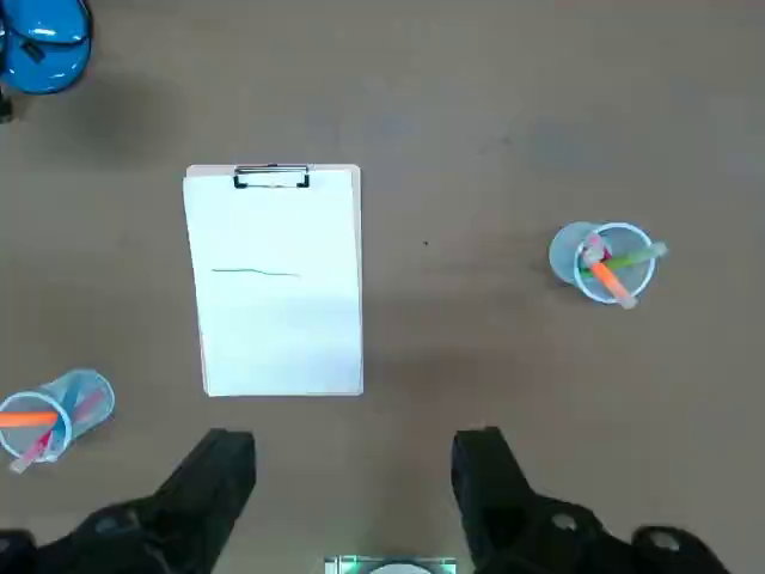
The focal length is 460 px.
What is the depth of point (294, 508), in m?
0.680
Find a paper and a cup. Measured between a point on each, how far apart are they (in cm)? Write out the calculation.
Paper: pixel (275, 262), depth ≈ 60.3 cm
Cup: pixel (80, 395), depth ≈ 60.1 cm
Difference across the image ≈ 31.0 cm
Depth difference = 60.3 − 60.1 = 0.2 cm
Total distance = √(difference across the image² + depth difference²) = √(31.0² + 0.2²) = 31.0 cm
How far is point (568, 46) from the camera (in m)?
0.551
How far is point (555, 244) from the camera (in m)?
0.590
